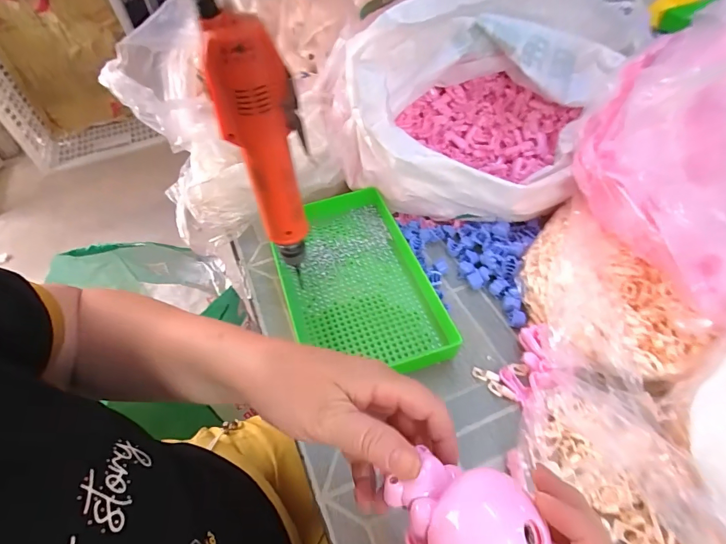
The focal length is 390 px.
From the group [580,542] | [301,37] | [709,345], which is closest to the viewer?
[580,542]

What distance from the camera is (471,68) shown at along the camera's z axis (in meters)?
0.566

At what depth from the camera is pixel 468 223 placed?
19.39 inches

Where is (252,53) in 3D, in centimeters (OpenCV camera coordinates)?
(-5.7, -11.3, 20.8)

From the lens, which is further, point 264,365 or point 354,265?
point 354,265

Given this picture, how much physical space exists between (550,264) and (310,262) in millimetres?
261

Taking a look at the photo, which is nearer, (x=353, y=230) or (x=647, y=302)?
(x=647, y=302)

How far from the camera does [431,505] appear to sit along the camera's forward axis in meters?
0.203

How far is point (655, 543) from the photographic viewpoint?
277 millimetres

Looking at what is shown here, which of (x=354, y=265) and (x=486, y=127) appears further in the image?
(x=486, y=127)

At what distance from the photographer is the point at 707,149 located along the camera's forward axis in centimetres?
36.3

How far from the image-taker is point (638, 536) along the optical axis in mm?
283

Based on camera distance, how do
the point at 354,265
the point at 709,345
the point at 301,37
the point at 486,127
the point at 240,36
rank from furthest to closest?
the point at 301,37, the point at 486,127, the point at 354,265, the point at 709,345, the point at 240,36

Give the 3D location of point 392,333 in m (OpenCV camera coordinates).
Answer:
(0.030, 0.064, 0.407)

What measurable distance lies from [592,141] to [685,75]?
13.7 cm

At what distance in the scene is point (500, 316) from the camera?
1.393 feet

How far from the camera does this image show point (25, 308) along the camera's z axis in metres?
0.255

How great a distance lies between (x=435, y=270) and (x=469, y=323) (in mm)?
71

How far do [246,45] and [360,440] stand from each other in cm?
21.8

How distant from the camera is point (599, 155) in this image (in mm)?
397

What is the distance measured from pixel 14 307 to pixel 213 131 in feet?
1.177

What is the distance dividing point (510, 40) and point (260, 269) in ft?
1.389

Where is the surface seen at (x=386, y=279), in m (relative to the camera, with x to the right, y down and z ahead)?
(0.026, 0.010, 0.449)
